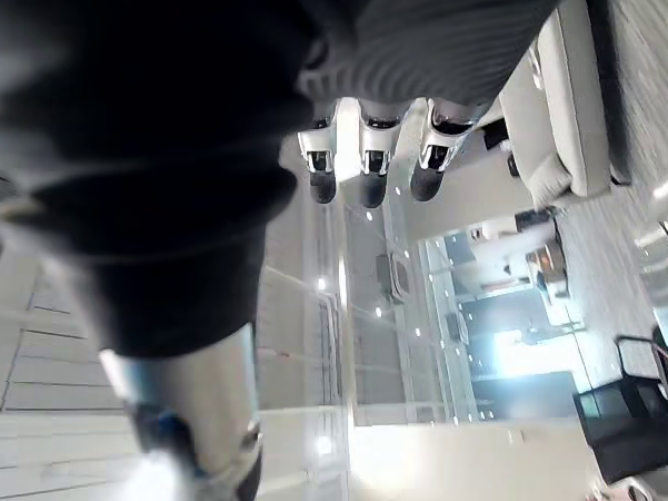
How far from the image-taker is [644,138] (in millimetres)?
1212

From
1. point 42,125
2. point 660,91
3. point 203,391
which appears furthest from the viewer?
point 660,91

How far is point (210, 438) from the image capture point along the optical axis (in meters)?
0.069

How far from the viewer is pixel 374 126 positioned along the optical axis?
0.468 feet

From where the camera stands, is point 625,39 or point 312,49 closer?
point 312,49

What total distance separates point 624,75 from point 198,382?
1.684 m

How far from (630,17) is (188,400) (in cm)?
151.3

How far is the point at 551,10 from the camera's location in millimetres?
70

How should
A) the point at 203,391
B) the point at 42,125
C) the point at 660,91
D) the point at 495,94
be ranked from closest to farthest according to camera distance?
the point at 42,125 < the point at 203,391 < the point at 495,94 < the point at 660,91

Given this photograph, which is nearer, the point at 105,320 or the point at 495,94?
the point at 105,320

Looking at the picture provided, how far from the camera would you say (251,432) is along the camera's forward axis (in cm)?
7.6

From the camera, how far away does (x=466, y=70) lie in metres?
0.080

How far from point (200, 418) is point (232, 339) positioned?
18 millimetres

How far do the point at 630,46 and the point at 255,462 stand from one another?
1.569m

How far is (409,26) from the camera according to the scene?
67mm

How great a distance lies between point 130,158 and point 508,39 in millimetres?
77

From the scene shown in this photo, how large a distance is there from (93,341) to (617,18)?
5.269 ft

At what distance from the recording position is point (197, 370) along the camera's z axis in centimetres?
6.4

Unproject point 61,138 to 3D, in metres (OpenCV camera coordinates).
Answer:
(-0.037, -0.015, 0.046)

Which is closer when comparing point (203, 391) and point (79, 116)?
point (79, 116)

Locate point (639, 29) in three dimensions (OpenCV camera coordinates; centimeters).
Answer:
(89.8, -64.8, 100.7)

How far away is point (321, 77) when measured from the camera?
71 millimetres

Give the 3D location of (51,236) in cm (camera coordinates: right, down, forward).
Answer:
(-4.4, -0.2, 5.1)
